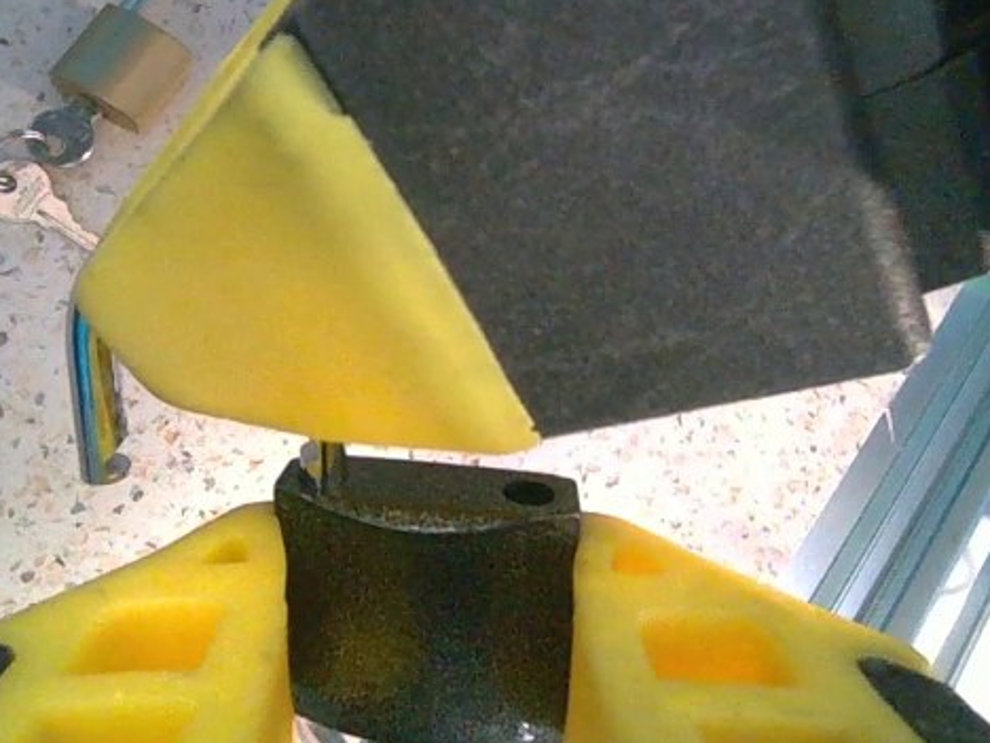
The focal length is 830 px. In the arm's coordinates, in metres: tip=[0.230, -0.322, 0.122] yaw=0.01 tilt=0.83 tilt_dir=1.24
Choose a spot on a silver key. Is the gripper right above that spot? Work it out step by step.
Silver key: pixel (30, 202)
Where the gripper would land: (430, 566)
Gap right in the picture ≈ -0.061 m
Gap up in the picture ≈ 0.075 m
Picture right, in the arm's axes = (cos(yaw), sin(yaw)) = (cos(0.01), sin(0.01)) = (1.000, 0.010)
Picture up, in the arm's axes = (-sin(yaw), cos(yaw)) = (-0.010, 1.000)
Move = gap right * picture right + gap up * picture up = -0.061 * (1.000, 0.010) + 0.075 * (-0.010, 1.000) = (-0.062, 0.074) m
Target = tip + move = (0.230, -0.322) + (-0.062, 0.074) = (0.168, -0.248) m
Length of the move = sqrt((-0.062)^2 + 0.074^2) = 0.097 m
Lined up (within 0.02 m)? 0.097 >= 0.02, so no
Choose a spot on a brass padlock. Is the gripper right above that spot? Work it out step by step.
Brass padlock: pixel (125, 64)
Where the gripper would land: (430, 566)
Gap right in the picture ≈ -0.044 m
Gap up in the picture ≈ 0.108 m
Picture right, in the arm's axes = (cos(yaw), sin(yaw)) = (cos(0.01), sin(0.01)) = (1.000, 0.010)
Picture up, in the arm's axes = (-sin(yaw), cos(yaw)) = (-0.010, 1.000)
Move = gap right * picture right + gap up * picture up = -0.044 * (1.000, 0.010) + 0.108 * (-0.010, 1.000) = (-0.045, 0.108) m
Target = tip + move = (0.230, -0.322) + (-0.045, 0.108) = (0.185, -0.214) m
Length of the move = sqrt((-0.045)^2 + 0.108^2) = 0.117 m
Lined up (within 0.02 m)? 0.117 >= 0.02, so no
